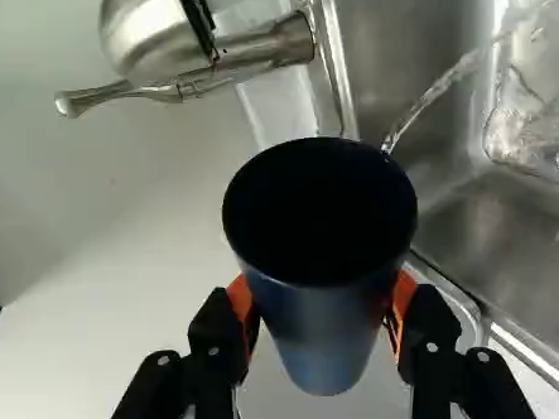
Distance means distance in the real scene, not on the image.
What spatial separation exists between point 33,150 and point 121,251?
17.3cm

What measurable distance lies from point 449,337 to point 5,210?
0.517 m

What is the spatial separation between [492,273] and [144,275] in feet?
1.686

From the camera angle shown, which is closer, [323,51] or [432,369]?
[432,369]

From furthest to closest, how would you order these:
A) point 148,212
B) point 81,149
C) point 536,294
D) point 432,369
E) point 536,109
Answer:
point 148,212 > point 81,149 > point 536,109 > point 536,294 > point 432,369

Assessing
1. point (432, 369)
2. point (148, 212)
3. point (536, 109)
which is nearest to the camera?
point (432, 369)

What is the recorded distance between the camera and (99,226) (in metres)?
0.472

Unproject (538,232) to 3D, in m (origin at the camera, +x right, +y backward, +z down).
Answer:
(0.310, -0.323, 0.028)

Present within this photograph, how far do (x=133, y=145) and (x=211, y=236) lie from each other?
0.185m

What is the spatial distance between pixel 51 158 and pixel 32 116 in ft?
0.167

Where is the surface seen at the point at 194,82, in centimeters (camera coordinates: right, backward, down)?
(-8.4, -32.6, -12.9)

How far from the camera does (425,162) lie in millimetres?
434

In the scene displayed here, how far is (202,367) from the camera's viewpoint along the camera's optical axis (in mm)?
120

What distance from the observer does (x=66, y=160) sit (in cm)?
42.5

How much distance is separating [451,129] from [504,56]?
107mm

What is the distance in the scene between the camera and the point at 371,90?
0.364 m

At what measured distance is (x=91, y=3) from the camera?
1.218 ft

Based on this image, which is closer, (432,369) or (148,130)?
(432,369)

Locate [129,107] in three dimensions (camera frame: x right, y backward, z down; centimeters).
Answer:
(-19.2, -42.6, -13.1)

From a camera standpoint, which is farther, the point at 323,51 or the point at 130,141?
the point at 130,141

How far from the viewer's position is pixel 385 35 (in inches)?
13.39

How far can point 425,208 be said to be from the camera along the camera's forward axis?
0.426 metres

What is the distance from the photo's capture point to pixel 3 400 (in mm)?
524
